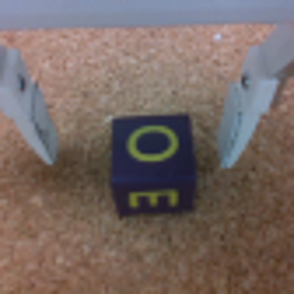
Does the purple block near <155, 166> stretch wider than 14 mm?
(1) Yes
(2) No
(1)

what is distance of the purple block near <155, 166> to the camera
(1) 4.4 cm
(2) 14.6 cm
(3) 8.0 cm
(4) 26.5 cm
(2)

